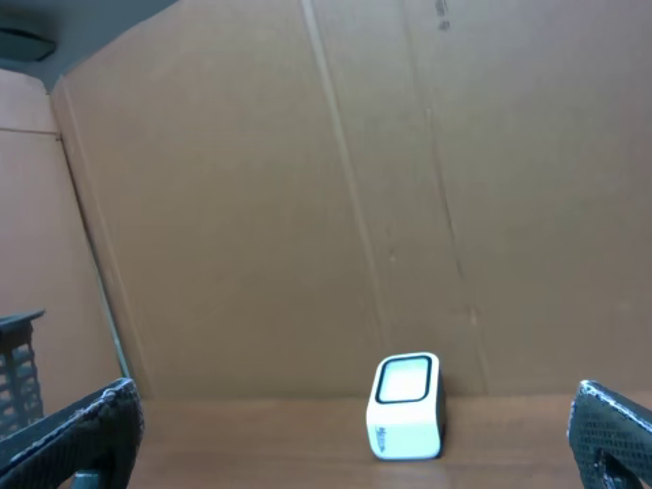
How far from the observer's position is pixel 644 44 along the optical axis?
470 mm

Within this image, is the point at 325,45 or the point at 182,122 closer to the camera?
the point at 325,45

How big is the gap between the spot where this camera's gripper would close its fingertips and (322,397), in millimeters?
737

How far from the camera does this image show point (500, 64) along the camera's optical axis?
55.1 centimetres

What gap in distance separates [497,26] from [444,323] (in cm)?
41.6

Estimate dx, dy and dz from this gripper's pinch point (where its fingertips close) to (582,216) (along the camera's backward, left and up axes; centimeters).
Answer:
(-44.2, -31.9, 7.0)

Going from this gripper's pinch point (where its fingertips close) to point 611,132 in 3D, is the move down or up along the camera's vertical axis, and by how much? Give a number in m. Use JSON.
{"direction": "up", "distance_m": 0.169}

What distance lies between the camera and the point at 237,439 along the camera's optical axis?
2.355ft

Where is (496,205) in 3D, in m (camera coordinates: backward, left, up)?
(-0.588, -0.234, 0.053)

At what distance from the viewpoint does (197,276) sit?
0.904 meters

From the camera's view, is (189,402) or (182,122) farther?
(189,402)

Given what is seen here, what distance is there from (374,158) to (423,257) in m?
0.167

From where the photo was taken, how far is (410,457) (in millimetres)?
533

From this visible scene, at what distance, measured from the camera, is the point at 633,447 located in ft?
0.233

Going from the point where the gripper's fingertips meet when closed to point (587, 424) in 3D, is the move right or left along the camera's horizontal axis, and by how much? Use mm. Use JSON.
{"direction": "right", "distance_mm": 47}

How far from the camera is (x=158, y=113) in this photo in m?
0.876

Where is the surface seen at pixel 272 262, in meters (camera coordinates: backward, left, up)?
(-0.801, 0.095, -0.033)

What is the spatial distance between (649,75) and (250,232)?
63.3 cm

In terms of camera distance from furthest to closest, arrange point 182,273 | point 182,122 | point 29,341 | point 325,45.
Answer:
point 182,273 → point 182,122 → point 325,45 → point 29,341

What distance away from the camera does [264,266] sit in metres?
0.812

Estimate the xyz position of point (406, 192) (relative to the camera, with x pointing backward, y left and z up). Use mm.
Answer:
(-650, -121, 78)

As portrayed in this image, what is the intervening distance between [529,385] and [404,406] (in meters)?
0.204

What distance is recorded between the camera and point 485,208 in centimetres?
59.7

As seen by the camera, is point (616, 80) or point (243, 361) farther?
point (243, 361)

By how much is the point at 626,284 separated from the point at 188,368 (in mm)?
833

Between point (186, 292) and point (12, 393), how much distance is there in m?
0.380

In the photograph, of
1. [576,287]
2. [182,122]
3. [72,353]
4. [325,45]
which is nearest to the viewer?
[576,287]
